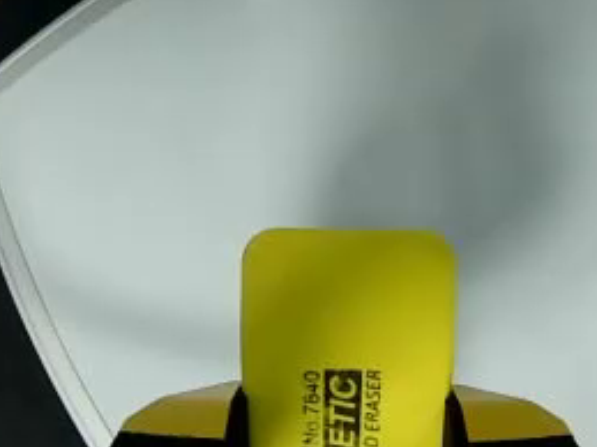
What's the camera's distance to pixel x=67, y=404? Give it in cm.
20.8
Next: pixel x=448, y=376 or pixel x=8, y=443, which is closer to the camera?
pixel x=448, y=376
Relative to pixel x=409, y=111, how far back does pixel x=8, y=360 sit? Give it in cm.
3.1
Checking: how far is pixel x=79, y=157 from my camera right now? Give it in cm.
20.5
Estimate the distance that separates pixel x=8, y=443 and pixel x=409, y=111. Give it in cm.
27.0
